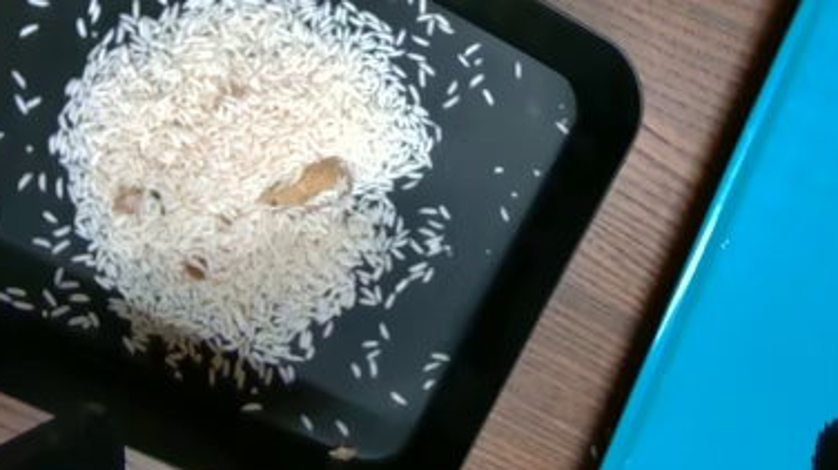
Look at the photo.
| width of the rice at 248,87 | 12.5 cm |
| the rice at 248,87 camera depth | 24.9 cm |
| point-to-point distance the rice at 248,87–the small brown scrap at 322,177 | 4.0 cm |
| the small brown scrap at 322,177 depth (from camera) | 25.3 cm |
